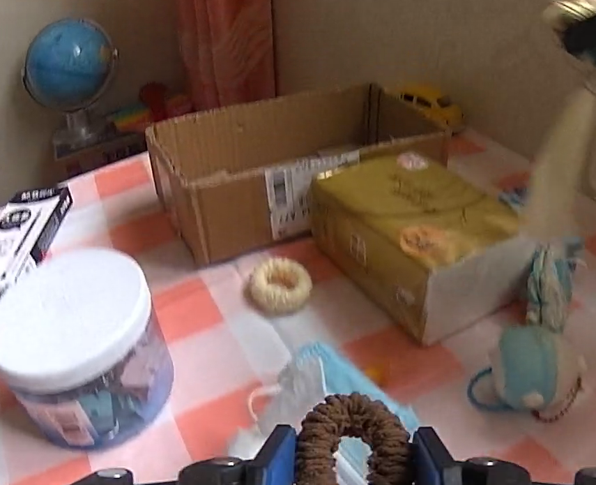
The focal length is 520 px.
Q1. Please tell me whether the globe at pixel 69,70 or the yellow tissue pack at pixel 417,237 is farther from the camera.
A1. the globe

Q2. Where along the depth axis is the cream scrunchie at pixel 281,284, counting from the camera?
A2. about 36.2 centimetres

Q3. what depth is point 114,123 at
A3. about 116.5 centimetres

